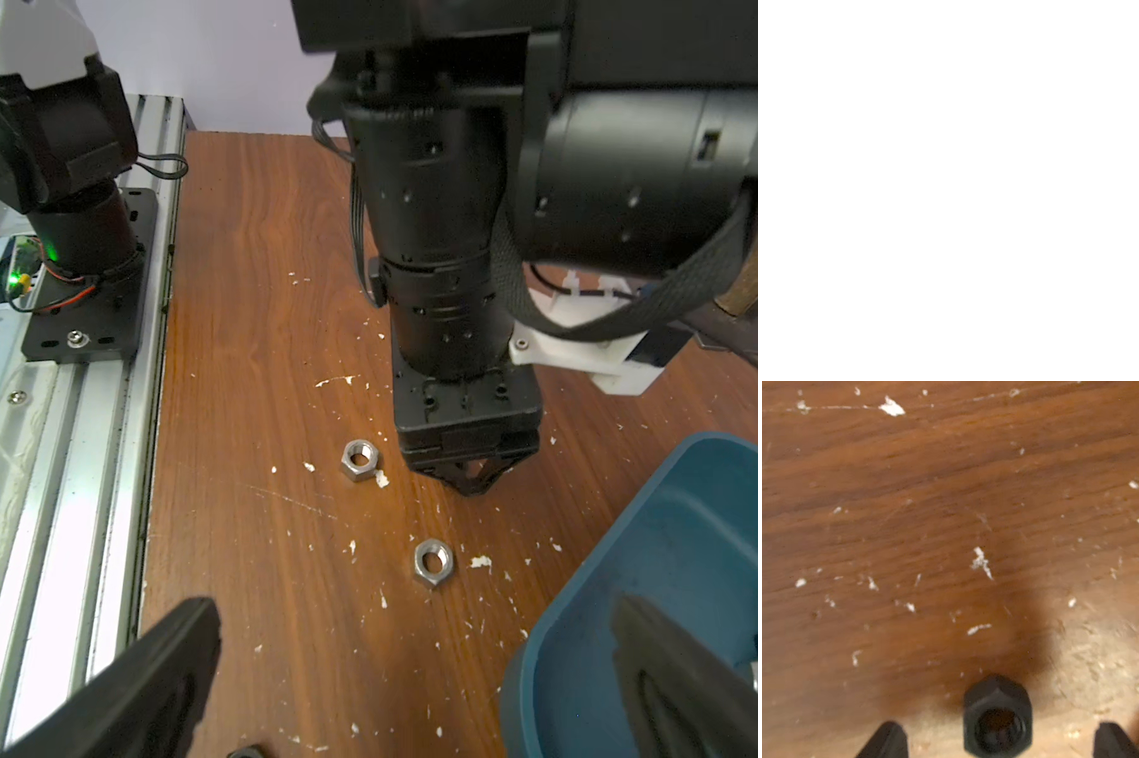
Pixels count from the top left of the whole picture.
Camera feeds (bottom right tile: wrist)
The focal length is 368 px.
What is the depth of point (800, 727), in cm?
11.2
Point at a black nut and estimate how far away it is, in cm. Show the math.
Pixel: (997, 738)
Endpoints: (963, 720), (1032, 720)
Span in the image = 1032 - 963 = 69 px
Real span ≈ 2.0 cm
Depth = focal length × real span / span in the image = 368 × 2.0 / 69 = 10.7 cm
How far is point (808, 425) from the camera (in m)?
0.103
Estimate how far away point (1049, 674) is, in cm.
11.9
